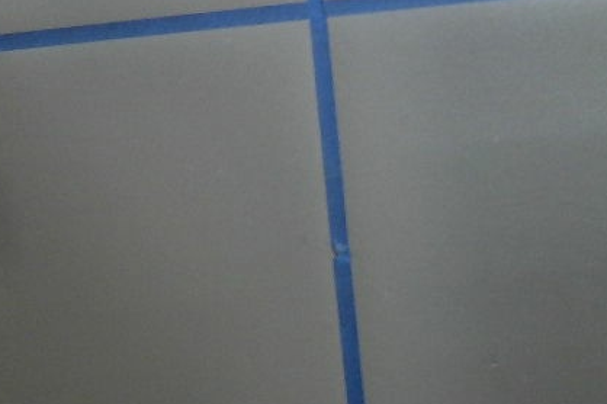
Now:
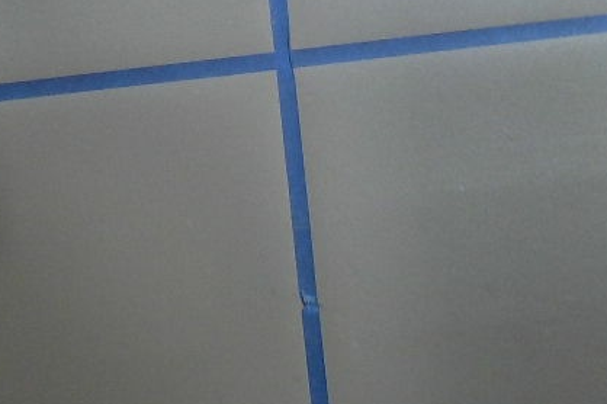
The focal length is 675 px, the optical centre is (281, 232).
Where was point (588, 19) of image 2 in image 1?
out of view
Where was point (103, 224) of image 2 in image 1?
[134, 172]
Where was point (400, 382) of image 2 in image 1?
[431, 334]
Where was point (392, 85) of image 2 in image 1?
[426, 35]
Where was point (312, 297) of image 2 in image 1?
[344, 246]
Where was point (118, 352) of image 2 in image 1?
[147, 301]
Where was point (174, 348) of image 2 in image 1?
[204, 297]
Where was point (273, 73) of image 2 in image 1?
[306, 22]
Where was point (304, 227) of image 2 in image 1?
[335, 177]
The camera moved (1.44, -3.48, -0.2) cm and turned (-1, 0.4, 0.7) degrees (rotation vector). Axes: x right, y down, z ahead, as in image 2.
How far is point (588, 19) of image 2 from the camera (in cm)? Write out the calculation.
Same point in image 1: out of view, so can't triangulate
Depth ~ 36.8 cm
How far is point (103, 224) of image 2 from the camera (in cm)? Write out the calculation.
Same point in image 1: (134, 172)
Lens distortion: small
Corrected for the turn = (134, 172) rotated by (1, -0.4, -0.7) degrees = (128, 162)
Disparity in y = 162 - 224 = -62 px
Pixels from centre = 162 - 232 = -70 px
Depth = (focal length * move down - pixels from centre * move ahead) / disparity = (675 * (-3.48) - (-70) * (-0.2)) / (-62) = (-2349 - 14) / (-62) = -2363 / (-62) = 38.1 cm
